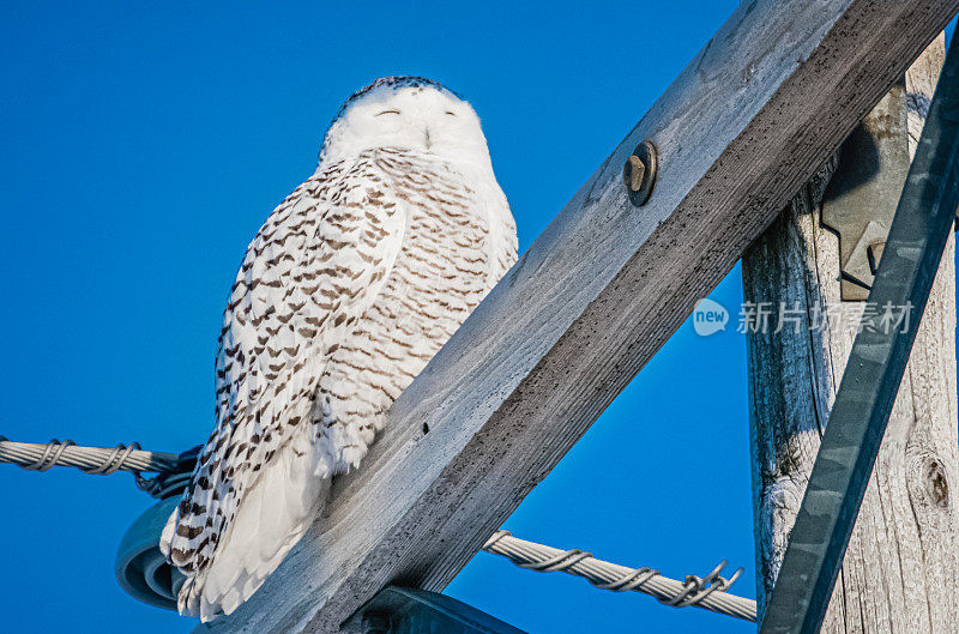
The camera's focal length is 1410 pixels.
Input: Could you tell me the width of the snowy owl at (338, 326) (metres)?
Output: Approximately 0.219 m.
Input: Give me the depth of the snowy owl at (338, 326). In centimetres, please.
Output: Around 147.9 cm.
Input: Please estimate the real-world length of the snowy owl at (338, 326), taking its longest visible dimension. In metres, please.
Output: My estimate is 0.619 m.
